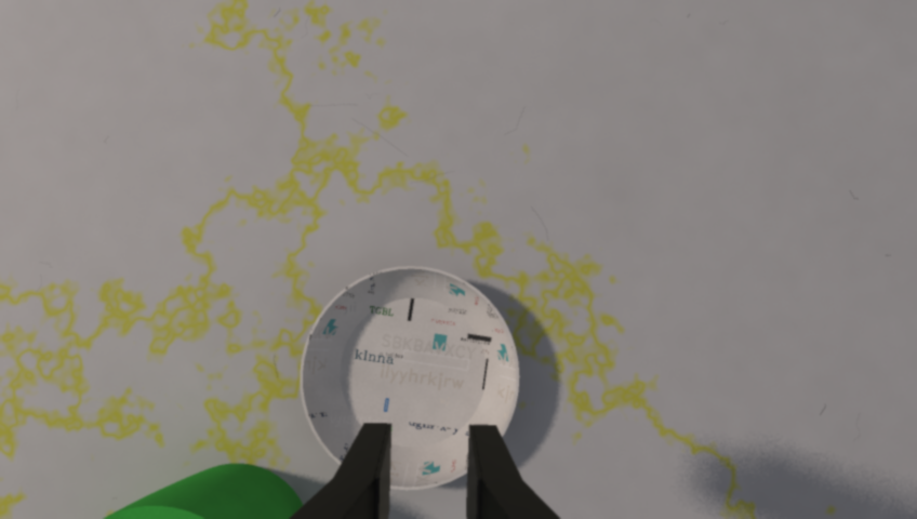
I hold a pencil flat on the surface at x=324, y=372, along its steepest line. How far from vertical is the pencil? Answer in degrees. 45 degrees
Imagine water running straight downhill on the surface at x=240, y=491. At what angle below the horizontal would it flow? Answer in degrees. 88 degrees
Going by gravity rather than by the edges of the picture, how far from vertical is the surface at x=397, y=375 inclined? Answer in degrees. 90 degrees
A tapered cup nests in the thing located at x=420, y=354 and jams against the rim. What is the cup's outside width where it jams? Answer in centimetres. 9 cm
